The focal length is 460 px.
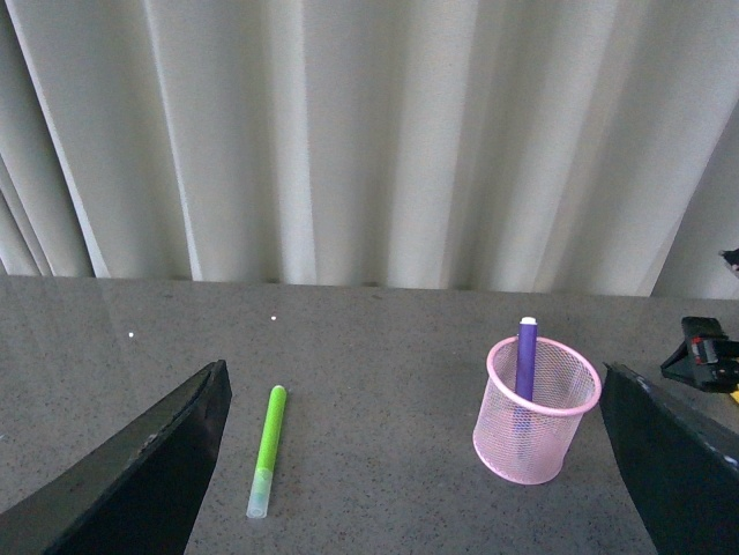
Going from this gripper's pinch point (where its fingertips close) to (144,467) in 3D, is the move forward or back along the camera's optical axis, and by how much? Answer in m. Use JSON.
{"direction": "back", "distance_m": 0.033}

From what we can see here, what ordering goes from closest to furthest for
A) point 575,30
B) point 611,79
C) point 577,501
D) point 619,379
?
point 619,379 < point 577,501 < point 575,30 < point 611,79

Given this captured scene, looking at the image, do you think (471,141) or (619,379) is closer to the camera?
(619,379)

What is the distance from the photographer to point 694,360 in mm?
392

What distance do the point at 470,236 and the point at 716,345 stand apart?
33.0 centimetres

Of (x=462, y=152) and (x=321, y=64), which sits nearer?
(x=321, y=64)

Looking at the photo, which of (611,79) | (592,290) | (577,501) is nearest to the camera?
(577,501)

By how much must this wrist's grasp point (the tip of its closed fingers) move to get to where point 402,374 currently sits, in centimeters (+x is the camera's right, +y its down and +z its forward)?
(2.7, 7.6, 40.3)

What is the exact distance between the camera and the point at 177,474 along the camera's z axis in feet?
0.257

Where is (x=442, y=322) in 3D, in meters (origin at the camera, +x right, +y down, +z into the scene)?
(0.094, 0.048, 0.593)

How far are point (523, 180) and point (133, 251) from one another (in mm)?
534

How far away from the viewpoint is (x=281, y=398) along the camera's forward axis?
45.0 cm

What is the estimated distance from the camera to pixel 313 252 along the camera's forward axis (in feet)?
2.035

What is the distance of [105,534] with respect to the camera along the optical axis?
0.061 metres

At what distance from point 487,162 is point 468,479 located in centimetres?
38.6

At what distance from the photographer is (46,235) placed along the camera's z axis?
60.5 cm

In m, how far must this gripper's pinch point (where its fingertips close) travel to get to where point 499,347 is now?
0.311

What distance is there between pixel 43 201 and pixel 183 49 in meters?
0.279

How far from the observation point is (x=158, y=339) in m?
0.537

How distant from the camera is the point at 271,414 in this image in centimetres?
43.1

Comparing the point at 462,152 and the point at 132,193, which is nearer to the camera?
the point at 462,152

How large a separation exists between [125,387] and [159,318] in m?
0.123

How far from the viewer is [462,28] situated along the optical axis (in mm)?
474

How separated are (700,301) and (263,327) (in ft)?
2.038

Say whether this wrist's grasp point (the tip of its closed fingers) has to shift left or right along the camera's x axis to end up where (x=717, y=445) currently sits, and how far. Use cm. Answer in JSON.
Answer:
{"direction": "right", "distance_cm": 4.6}

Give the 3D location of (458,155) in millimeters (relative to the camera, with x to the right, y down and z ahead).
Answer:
(107, -155, 553)

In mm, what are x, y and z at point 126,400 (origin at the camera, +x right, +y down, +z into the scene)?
(-241, 115, 454)
